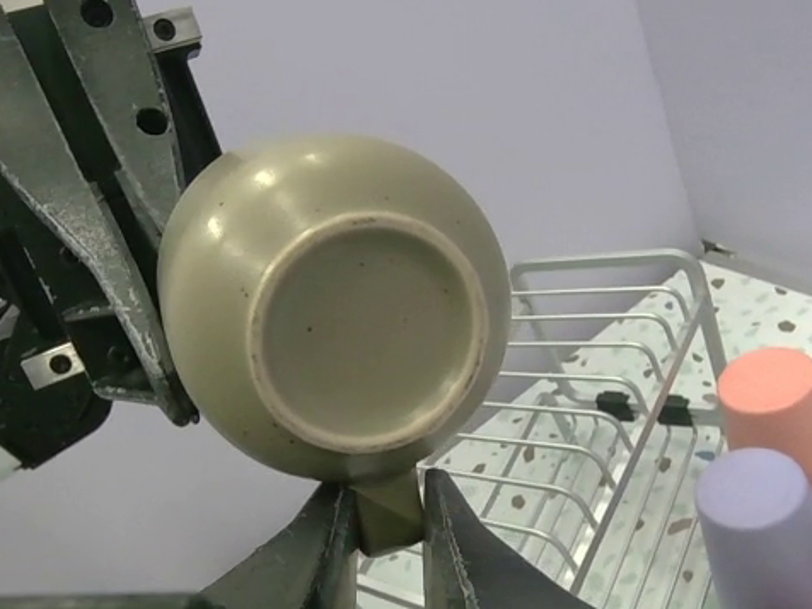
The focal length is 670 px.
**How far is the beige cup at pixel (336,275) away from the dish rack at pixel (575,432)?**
0.656 m

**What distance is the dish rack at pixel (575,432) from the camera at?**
0.729 m

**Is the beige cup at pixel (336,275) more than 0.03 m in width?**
yes

